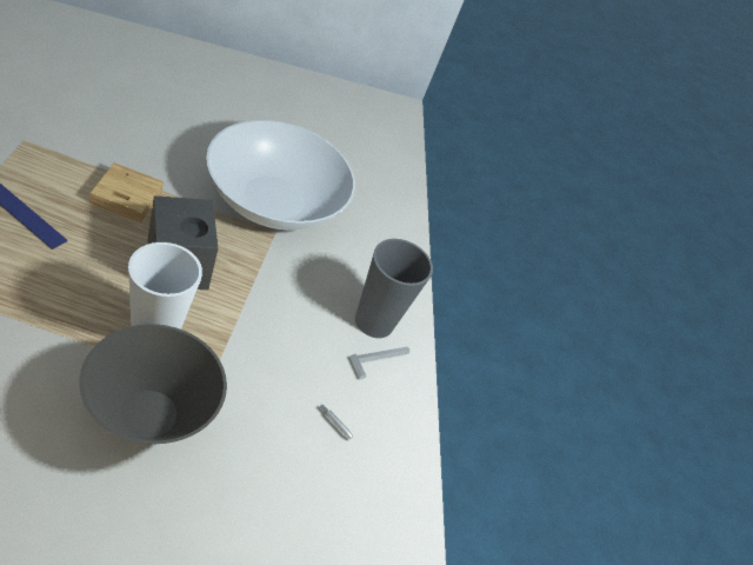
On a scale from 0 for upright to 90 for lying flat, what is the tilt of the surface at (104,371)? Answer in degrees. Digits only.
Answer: 32
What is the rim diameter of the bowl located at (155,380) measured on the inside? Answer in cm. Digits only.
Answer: 12.7
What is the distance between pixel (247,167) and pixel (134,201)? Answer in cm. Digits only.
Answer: 17.2
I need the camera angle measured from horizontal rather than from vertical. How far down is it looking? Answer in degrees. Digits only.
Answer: 45
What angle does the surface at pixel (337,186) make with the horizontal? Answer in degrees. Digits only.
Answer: 53
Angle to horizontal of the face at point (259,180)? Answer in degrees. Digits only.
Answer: 2
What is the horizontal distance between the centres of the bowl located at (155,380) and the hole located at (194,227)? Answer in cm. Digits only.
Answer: 20.1
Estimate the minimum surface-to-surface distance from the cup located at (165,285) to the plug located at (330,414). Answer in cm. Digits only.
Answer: 16.8
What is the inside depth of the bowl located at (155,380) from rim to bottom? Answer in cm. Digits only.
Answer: 5.8
